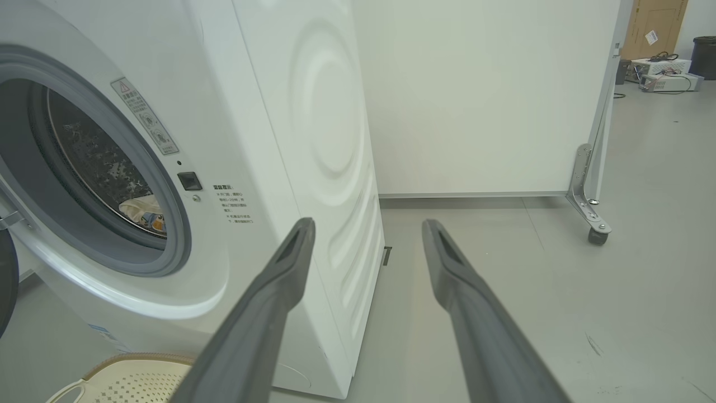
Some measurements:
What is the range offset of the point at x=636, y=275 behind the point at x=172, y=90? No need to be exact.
approx. 0.38 meters
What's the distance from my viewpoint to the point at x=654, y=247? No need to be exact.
approx. 0.65 meters
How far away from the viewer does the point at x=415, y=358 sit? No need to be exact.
approx. 0.53 meters
